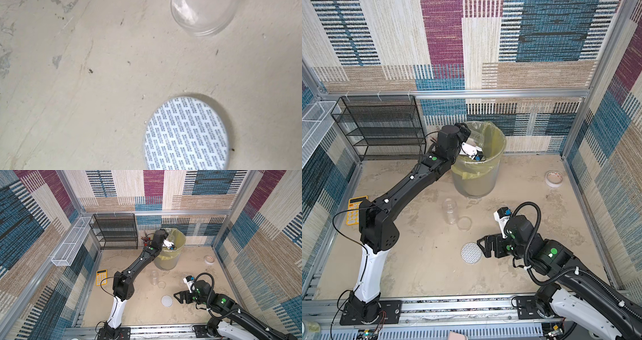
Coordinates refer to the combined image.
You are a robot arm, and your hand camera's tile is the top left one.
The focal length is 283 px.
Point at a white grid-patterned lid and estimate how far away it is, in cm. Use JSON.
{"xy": [188, 147], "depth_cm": 25.4}
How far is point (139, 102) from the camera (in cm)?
29.9
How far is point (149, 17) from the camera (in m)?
0.31
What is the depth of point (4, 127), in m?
0.40
